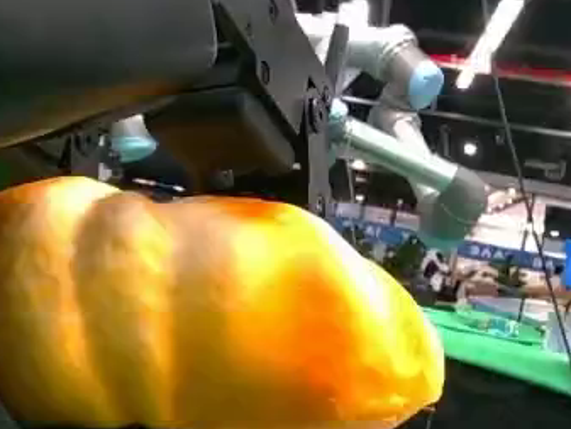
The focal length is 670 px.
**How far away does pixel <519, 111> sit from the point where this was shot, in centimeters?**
623.7 cm

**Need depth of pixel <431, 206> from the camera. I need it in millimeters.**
1679 mm

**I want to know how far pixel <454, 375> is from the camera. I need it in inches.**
36.5 in

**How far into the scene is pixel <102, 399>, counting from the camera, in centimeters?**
9.3 cm

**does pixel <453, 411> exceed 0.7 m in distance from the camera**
Yes

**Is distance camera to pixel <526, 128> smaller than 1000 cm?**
Yes

